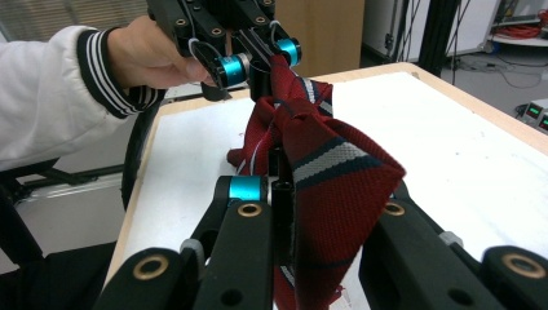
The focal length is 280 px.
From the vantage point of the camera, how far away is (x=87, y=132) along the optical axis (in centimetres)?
29.3

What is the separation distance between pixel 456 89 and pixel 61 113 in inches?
24.72

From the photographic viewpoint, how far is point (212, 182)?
14.42 inches

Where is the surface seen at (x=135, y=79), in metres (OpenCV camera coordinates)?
(-0.126, -0.068, 0.253)

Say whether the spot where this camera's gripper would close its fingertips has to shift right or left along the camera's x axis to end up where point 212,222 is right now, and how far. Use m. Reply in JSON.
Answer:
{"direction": "left", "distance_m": 0.026}

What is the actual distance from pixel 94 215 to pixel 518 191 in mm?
1499

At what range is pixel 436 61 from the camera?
4.111 feet

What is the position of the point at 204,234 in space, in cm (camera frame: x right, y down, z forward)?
(-1.8, 2.1, 7.3)

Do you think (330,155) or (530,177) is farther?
(530,177)

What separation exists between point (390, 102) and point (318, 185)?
0.473 m

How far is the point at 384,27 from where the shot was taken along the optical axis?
6.642 ft

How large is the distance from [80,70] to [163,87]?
0.255ft

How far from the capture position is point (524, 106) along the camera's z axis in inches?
58.21

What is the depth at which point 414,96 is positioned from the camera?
50.0 centimetres

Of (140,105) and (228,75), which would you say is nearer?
(228,75)

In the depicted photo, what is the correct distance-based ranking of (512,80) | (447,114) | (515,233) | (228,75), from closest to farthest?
(228,75) < (515,233) < (447,114) < (512,80)

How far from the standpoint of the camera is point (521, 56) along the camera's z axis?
2.186 metres

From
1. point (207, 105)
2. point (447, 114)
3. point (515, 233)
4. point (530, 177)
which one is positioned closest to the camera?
point (515, 233)

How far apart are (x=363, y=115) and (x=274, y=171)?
1.280ft

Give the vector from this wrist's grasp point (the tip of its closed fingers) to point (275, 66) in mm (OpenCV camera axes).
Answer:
(-8, -50, 28)

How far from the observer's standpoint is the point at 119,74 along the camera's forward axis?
252mm

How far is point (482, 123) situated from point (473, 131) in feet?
0.096

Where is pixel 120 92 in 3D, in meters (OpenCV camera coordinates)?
(-0.142, -0.057, 0.258)

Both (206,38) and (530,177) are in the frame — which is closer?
(206,38)

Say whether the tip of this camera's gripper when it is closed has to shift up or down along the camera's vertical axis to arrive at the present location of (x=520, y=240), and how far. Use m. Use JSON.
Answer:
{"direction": "down", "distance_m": 0.073}

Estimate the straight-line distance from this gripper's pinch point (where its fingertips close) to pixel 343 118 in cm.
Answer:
37.2

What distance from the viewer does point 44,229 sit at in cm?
126.0
